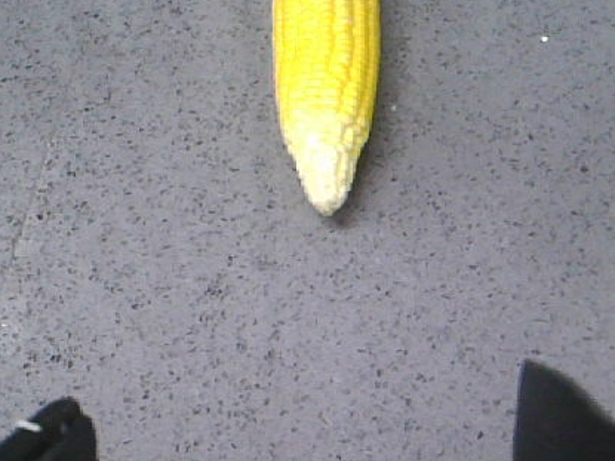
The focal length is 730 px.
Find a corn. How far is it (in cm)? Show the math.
Pixel: (325, 8)
Edges: (274, 62), (378, 62)
Size in the image = 378 - 274 = 104 px
Real size ≈ 4.4 cm
Distance from the camera = focal length × real size / size in the image = 730 × 4.4 / 104 = 30.9 cm
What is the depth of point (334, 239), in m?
0.303
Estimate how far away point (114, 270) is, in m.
0.296
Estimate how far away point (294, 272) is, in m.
0.295
